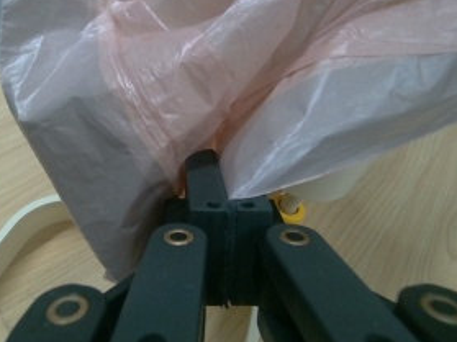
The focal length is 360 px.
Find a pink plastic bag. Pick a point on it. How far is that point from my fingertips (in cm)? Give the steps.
Where the fingertips would meet: at (209, 183), depth ~ 11.4 cm
Pink plastic bag: at (292, 66), depth ~ 10.7 cm
Forward = object depth - fingertip depth = 10.7 - 11.4 = -0.7 cm
Right of the fingertips ~ 2.4 cm
Down from the fingertips ~ -3.6 cm
Total distance = sqrt(forward**2 + right**2 + down**2) = sqrt((-0.7)**2 + 2.4**2 + (-3.6)**2) = 4.4 cm
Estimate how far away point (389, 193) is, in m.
0.31
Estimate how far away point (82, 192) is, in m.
0.10
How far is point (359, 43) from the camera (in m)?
0.10
